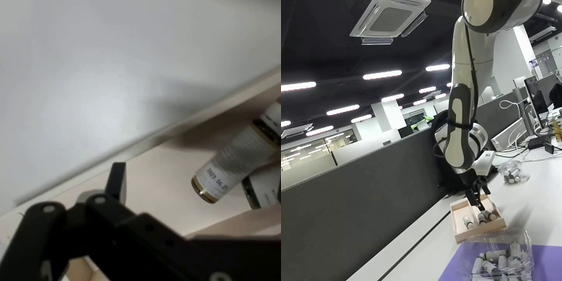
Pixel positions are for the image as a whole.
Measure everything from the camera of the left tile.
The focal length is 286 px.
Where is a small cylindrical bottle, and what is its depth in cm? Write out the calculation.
Pixel: (239, 162)
Edge pixels: (236, 135), (263, 165)
Apparent size = √((263 − 236)² + (165 − 135)²) = 40 px
Real size ≈ 2.6 cm
Depth = focal length × real size / apparent size = 286 × 2.6 / 40 = 18.6 cm
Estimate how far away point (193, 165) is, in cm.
21.4
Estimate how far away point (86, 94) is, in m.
0.217
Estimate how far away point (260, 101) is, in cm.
19.2
